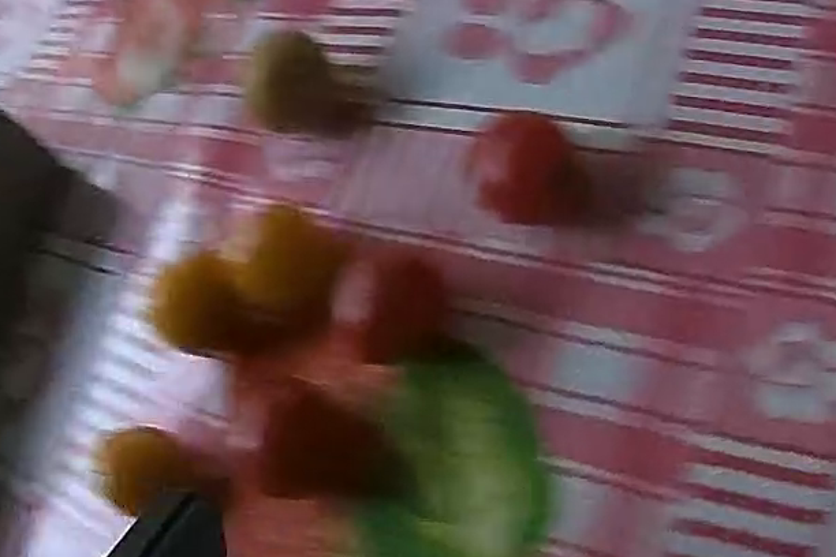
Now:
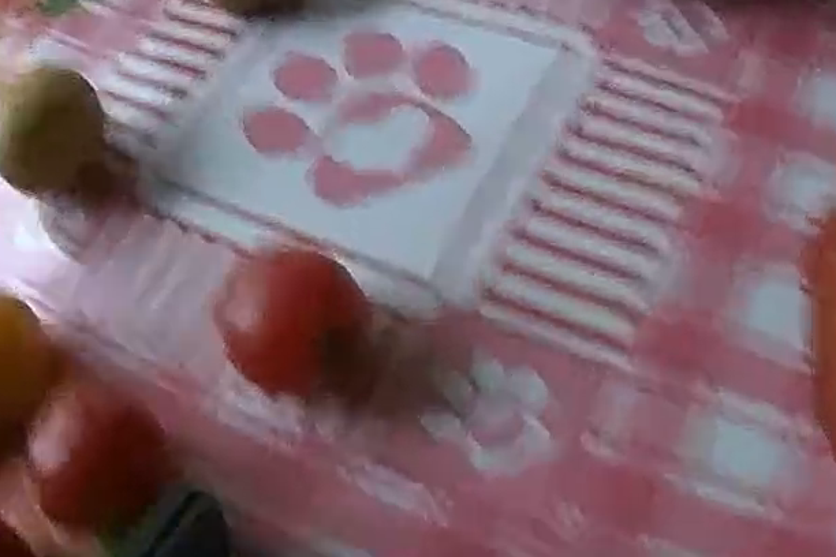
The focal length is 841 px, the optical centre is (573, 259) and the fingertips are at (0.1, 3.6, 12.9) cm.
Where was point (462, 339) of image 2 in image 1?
[657, 159]
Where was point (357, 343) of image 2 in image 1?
[579, 178]
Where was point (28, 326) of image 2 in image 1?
[310, 230]
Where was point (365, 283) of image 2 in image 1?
[574, 134]
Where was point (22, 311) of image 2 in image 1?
[302, 221]
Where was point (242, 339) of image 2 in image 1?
[491, 193]
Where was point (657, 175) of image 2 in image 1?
[779, 9]
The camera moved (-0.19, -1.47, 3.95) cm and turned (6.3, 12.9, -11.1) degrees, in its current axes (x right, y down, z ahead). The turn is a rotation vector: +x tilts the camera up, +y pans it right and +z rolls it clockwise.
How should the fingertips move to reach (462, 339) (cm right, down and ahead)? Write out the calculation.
Match in image 1: (657, 159)
Lens distortion: small
Corrected for the turn = (657, 159) rotated by (-6.3, -12.9, 11.1) degrees = (477, 251)
Shift in y = 251 − 339 = -88 px
Pixels from centre = 251 − 259 = -8 px
Depth = (focal length × move down − pixels from centre × move ahead) / shift = (841 × (-1.47) − (-8) × 3.95) / (-88) = (-1236.27 − (-31.6)) / (-88) = -1204.67 / (-88) = 13.7 cm
Right of the camera = (x − centre x) × depth / focal length = (462 − 573) × 13.7 / 841 = -1.8 cm
Down from the camera = (y − centre y) × depth / focal length = (339 − 259) × 13.7 / 841 = 1.3 cm
Offset = (right, down, depth) − fingertips = (-1.8, 1.3, 13.7) − (0.1, 3.6, 12.9) = (-1.9, -2.3, 0.8) cm
If I closed now, would that point be between the fingertips? no
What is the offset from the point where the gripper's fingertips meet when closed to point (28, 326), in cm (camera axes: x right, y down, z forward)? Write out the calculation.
Match in image 1: (310, 230)
Lens distortion: too large to triangulate
Depth ≈ 11.7 cm
Right of the camera ≈ -9.0 cm
Down from the camera ≈ 1.1 cm
Offset = (right, down, depth) − fingertips = (-9.0, 1.1, 11.7) − (0.1, 3.6, 12.9) = (-9.1, -2.5, -1.2) cm
If I closed now, would that point be between the fingertips? no
